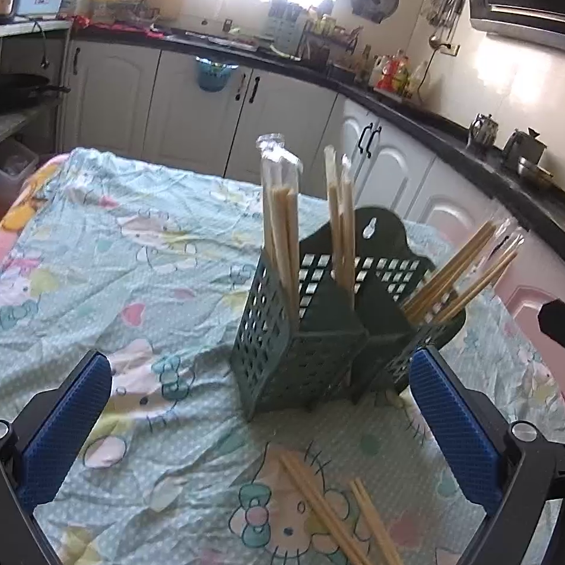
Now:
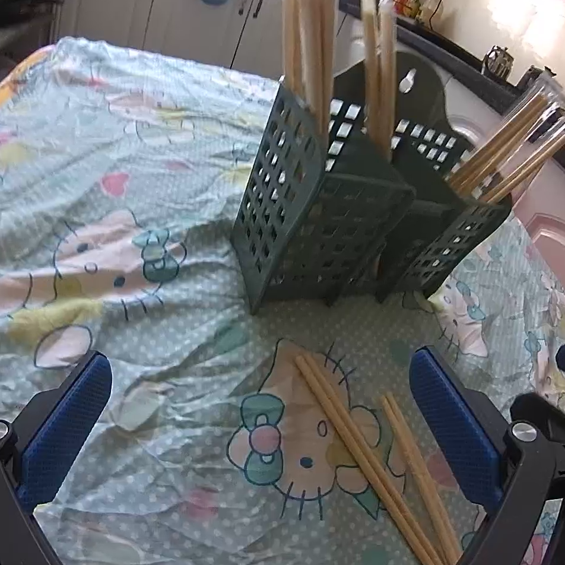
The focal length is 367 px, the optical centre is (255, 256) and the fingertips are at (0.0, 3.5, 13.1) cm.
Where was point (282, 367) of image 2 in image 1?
[270, 463]
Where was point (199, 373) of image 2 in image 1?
[207, 470]
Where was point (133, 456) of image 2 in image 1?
[161, 529]
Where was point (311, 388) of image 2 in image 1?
[292, 478]
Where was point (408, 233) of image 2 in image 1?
[370, 355]
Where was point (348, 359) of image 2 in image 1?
[324, 454]
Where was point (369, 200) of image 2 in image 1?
[331, 344]
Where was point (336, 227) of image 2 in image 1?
[308, 362]
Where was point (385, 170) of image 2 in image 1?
[345, 317]
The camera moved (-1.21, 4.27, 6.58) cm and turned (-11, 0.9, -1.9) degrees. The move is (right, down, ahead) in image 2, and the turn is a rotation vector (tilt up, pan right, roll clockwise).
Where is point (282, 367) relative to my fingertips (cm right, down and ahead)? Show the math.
In image 1: (270, 463)
Lens distortion: large, but it mostly cancels out here
Without the rotation = (270, 463) rotated by (11, -0.9, 1.9) degrees = (258, 378)
Parallax in x = 258 - 282 = -24 px
Pixels from centre = 258 - 255 = 3 px
Depth = (focal length × move right - pixels from centre × move ahead) / parallax = (367 × (-1.21) - 3 × 6.58) / (-24) = (-444.07 - 19.74) / (-24) = -463.81 / (-24) = 19.3 cm
Right of the camera ≈ 1.5 cm
Down from the camera ≈ 6.0 cm
Offset = (right, down, depth) - fingertips = (1.5, 6.0, 19.3) - (0.0, 3.5, 13.1) = (1.5, 2.5, 6.2) cm
Would closing now pinch that exact spot? no
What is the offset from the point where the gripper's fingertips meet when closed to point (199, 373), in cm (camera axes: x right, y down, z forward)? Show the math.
In image 1: (207, 470)
Lens distortion: too large to triangulate
Depth ≈ 18.4 cm
Right of the camera ≈ -2.9 cm
Down from the camera ≈ 6.1 cm
Offset = (right, down, depth) - fingertips = (-2.9, 6.1, 18.4) - (0.0, 3.5, 13.1) = (-2.9, 2.6, 5.3) cm
Would closing now pinch that exact spot? no
